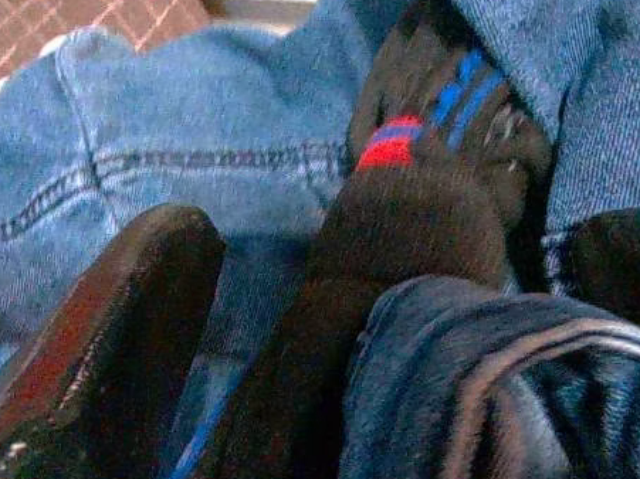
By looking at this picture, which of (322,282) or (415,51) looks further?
(415,51)

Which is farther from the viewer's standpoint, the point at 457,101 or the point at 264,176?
the point at 264,176

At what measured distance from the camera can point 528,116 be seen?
0.112 m

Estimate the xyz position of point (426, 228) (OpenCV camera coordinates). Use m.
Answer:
(0.018, -0.002, 0.097)

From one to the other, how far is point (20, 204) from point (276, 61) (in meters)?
0.080

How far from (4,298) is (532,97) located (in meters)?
0.124

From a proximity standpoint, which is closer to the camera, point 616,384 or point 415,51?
point 616,384

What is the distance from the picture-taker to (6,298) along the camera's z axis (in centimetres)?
13.5

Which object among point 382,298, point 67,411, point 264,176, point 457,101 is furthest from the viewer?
point 264,176

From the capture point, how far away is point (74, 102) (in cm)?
16.3

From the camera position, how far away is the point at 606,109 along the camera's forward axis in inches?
4.17

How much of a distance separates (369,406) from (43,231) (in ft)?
0.340

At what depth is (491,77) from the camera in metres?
0.113

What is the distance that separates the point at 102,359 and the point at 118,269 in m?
0.013

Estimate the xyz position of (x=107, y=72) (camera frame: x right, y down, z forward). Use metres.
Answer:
(-0.065, -0.051, 0.174)

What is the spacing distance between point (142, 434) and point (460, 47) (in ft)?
0.308

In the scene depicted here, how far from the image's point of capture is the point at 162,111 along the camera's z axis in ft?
0.534

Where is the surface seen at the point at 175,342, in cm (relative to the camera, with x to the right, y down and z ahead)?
(-2.1, 1.5, 8.5)

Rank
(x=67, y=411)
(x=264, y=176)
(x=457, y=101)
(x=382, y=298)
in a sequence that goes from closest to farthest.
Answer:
(x=67, y=411) < (x=382, y=298) < (x=457, y=101) < (x=264, y=176)

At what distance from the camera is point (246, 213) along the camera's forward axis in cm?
14.1

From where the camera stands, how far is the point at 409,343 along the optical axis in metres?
0.067

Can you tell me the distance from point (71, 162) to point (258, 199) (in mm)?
48

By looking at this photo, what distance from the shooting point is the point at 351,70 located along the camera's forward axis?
15.6 centimetres
